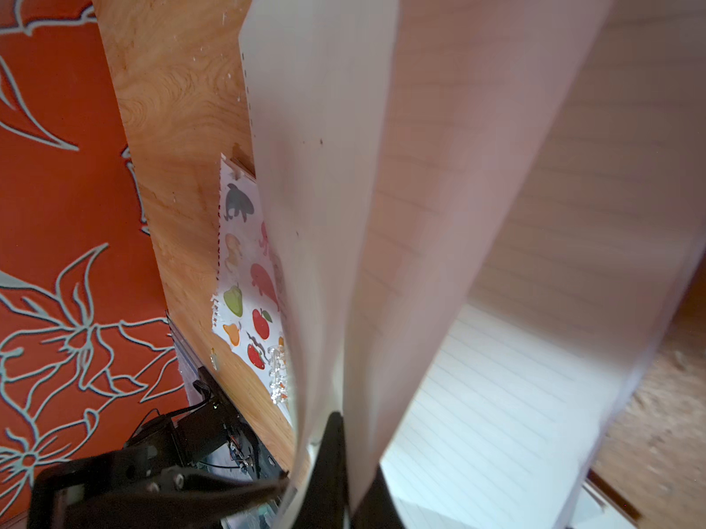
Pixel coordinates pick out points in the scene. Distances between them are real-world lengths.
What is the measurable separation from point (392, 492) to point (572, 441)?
0.13m

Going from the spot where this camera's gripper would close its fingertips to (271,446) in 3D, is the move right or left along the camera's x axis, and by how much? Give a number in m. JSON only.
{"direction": "left", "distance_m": 0.095}

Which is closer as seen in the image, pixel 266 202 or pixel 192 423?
pixel 266 202

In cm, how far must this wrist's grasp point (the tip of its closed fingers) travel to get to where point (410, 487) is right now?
11.4

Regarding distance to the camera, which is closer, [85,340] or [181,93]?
[181,93]

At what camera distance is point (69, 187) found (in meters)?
0.50

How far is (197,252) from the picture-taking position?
370mm

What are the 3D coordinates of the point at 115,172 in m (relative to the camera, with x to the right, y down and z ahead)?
(-0.440, -0.160, 0.537)

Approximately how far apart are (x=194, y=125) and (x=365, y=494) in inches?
12.45

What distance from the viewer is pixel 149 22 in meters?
0.30

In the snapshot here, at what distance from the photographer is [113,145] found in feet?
1.72

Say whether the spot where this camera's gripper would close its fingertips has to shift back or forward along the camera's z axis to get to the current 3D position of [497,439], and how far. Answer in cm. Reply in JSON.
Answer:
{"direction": "forward", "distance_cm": 3.0}

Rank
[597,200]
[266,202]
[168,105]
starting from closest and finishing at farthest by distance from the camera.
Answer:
[597,200] → [266,202] → [168,105]

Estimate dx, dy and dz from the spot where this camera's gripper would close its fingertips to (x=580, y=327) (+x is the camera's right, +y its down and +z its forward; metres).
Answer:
(0.074, -0.030, 0.001)

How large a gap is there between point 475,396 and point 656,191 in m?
0.09

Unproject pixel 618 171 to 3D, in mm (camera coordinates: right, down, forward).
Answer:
(72, -24, 81)

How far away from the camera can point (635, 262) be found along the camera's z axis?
84mm

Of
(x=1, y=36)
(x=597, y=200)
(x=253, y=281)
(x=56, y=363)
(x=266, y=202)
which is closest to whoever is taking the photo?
(x=597, y=200)

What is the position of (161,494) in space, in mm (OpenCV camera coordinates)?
(-101, 113, 156)

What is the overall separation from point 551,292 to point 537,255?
12mm

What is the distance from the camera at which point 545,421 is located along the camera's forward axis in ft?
0.37

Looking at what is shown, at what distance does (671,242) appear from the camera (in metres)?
0.08

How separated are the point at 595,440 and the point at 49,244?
73.2cm

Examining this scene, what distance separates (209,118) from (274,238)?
0.12 metres

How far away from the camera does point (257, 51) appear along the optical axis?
0.18 m

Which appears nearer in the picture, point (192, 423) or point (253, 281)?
point (253, 281)

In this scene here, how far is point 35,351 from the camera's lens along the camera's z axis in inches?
20.45
